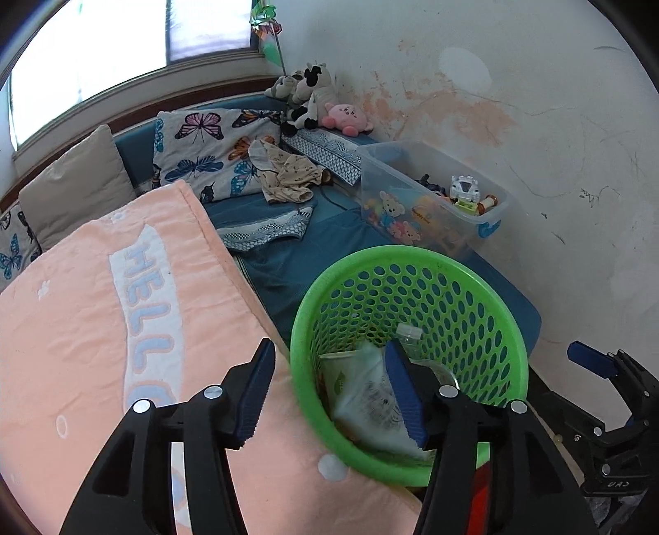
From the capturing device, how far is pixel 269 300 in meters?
0.606

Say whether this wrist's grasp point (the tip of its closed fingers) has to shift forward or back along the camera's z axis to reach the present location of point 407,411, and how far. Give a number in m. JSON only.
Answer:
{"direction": "back", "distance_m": 0.051}

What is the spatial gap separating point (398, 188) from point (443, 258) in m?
0.406

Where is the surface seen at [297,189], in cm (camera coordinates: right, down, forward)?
(-12.0, -34.2, 91.3)

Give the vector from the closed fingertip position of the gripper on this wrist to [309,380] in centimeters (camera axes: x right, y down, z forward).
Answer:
(-1.6, 4.7, 6.5)

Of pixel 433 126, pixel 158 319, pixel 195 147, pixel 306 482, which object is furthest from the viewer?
pixel 195 147

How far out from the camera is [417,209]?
62.5 centimetres

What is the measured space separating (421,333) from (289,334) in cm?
29.8

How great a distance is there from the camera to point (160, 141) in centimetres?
77.5

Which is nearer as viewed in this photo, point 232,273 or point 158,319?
point 158,319

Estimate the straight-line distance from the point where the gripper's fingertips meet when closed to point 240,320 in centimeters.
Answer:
13.5

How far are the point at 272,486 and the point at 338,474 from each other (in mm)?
52

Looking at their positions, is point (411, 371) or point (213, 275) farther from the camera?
point (213, 275)

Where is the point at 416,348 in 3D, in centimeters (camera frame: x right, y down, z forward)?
(15.2, 11.9, 41.1)

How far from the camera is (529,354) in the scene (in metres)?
0.576

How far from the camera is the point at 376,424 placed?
9.54 inches

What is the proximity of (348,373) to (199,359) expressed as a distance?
15.7cm

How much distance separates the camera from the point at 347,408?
250 millimetres

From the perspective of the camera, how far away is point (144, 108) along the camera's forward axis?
32.80 inches

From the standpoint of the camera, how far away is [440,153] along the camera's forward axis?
0.744 meters

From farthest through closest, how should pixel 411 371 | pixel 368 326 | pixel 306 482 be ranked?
pixel 368 326
pixel 306 482
pixel 411 371

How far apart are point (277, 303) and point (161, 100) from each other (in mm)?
1333

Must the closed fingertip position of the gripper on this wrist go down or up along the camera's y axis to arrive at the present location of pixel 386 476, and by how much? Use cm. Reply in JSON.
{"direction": "down", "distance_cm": 11.5}

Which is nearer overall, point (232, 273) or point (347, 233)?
point (232, 273)

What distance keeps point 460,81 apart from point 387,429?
0.928 m

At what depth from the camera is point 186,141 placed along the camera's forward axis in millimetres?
819

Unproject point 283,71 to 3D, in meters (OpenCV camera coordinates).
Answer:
(-0.270, -1.251, 1.126)
